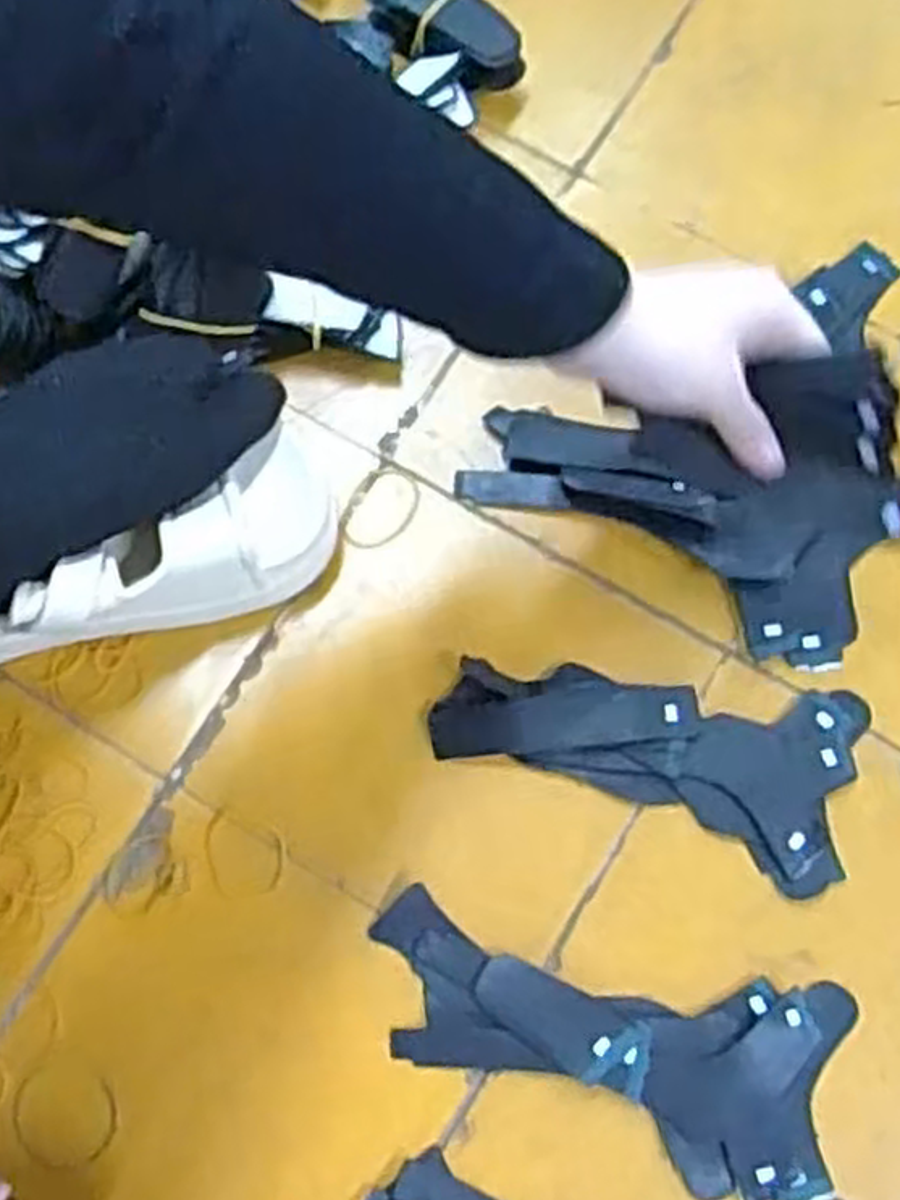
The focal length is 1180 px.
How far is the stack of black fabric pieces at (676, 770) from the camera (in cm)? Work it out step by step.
Opposite edges: (427, 730), (857, 773)
Physical size: about 21.0 cm
Size in pixels = sqrt((857 - 427)^2 + (773 - 730)^2) = 432 px
Depth = focal length * physical size / size in pixels = 1180 * 21.0 / 432 = 57.4 cm
